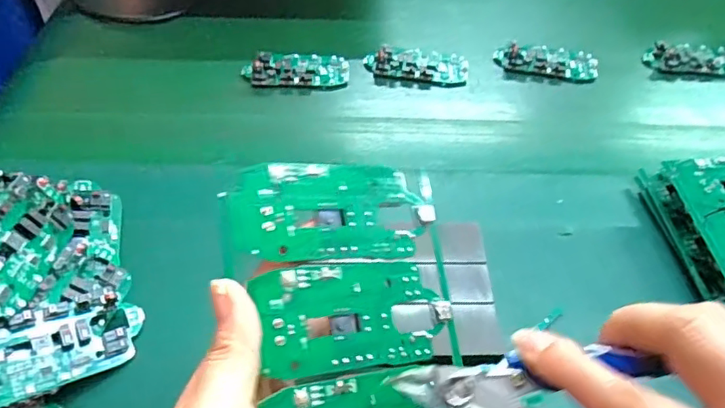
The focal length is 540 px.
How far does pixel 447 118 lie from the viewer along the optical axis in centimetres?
47.3

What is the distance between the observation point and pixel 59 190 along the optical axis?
1.175ft

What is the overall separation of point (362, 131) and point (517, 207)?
0.142 m

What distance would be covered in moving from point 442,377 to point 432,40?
1.337 feet

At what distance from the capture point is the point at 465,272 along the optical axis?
359 millimetres

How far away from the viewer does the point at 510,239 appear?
38.2 centimetres

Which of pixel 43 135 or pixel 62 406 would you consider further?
pixel 43 135

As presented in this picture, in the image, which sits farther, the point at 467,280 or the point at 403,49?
the point at 403,49

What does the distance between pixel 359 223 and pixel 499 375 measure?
9.1 cm

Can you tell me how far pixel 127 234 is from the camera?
1.228ft

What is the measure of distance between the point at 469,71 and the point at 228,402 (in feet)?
1.331

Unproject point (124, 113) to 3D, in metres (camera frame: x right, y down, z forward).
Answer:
(-0.202, -0.077, 0.457)

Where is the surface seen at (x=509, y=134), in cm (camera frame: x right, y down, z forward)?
(12.8, -6.0, 46.7)

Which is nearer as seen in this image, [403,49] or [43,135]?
[43,135]

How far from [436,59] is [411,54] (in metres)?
0.024

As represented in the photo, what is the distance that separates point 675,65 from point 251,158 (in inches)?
16.06

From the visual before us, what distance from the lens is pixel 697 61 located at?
51.7 cm

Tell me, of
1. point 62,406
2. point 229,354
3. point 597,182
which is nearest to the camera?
point 229,354

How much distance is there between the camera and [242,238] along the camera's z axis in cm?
22.7

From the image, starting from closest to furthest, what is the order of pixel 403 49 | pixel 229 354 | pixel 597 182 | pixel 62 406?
pixel 229 354
pixel 62 406
pixel 597 182
pixel 403 49

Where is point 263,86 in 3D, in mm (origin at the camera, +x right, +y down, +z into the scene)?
(-90, -107, 490)

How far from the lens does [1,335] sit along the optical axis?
295 mm

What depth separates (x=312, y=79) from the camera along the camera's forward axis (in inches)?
19.36
